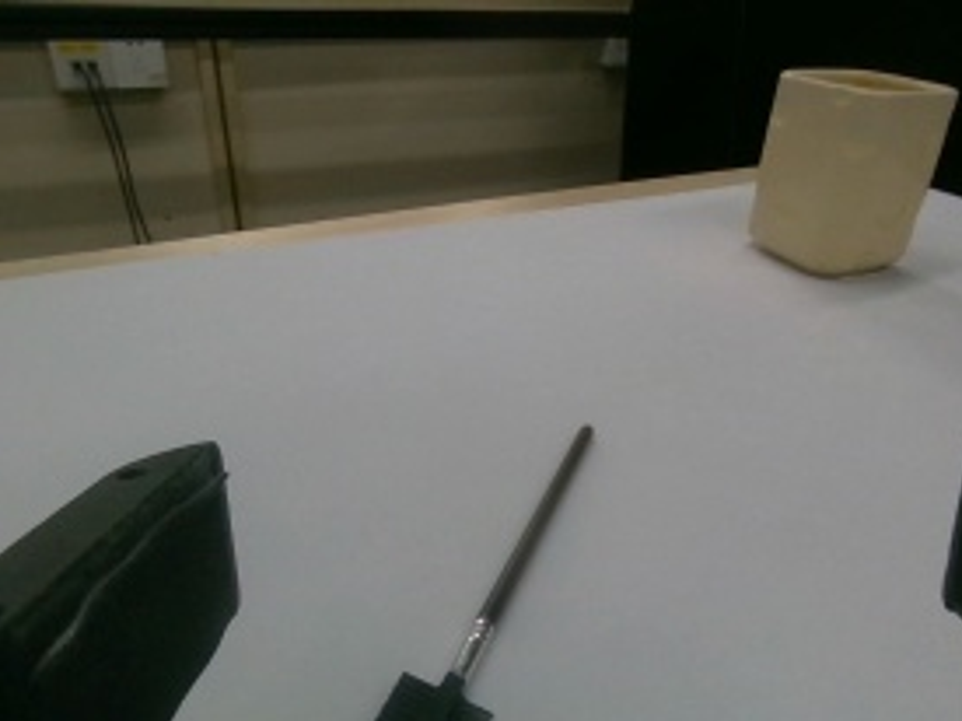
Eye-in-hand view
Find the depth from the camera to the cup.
About 0.419 metres

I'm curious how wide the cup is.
About 0.096 metres

